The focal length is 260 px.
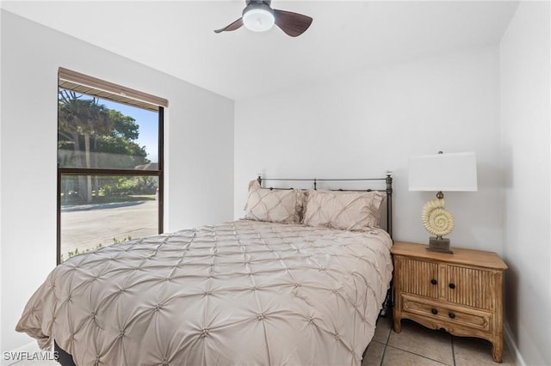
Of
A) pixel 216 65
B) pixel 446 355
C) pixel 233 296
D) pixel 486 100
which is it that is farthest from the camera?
pixel 216 65

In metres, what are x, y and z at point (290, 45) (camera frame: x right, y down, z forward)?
(0.14, -1.30, 2.45)

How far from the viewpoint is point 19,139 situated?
80.5 inches

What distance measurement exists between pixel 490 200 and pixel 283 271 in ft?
7.04

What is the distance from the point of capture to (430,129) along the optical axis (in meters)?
2.60

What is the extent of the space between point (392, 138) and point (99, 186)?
10.2 ft

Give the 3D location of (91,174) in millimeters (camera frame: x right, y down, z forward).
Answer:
(-1831, -81, 2598)

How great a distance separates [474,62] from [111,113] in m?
3.65

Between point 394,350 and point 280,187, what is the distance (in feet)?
7.23

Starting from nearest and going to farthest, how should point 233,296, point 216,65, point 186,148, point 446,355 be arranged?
1. point 233,296
2. point 446,355
3. point 216,65
4. point 186,148

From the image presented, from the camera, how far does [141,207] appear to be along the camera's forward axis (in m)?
3.10

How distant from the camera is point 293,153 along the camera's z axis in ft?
11.5

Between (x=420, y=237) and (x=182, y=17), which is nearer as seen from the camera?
(x=182, y=17)

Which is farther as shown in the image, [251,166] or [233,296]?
[251,166]

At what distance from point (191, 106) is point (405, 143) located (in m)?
2.66

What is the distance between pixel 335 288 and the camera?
4.12 feet

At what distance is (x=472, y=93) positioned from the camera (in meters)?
2.42

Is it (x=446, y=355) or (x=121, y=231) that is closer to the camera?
(x=446, y=355)

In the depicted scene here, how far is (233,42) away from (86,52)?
1376mm

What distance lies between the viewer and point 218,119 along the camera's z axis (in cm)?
386

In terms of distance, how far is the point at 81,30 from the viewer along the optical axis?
2236 millimetres

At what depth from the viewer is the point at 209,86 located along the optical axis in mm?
3541

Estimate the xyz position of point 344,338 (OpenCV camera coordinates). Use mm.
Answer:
(301, 679, 1134)
